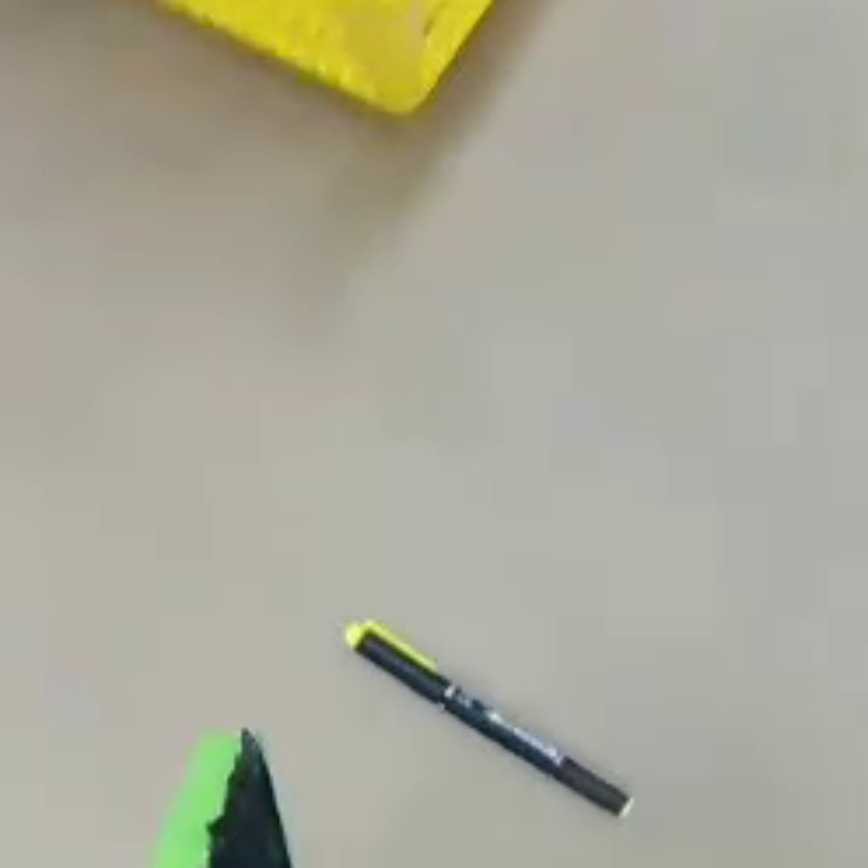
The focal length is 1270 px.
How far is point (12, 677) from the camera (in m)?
0.504
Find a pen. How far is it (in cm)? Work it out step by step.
Pixel: (484, 719)
Opposite edges: (349, 627), (625, 811)
Apparent size = sqrt((625 - 349)^2 + (811 - 627)^2) = 332 px
Real size: about 13.4 cm
Depth = focal length * real size / apparent size = 1270 * 13.4 / 332 = 51.3 cm
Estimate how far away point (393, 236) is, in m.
0.552
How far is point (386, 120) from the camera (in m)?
0.565
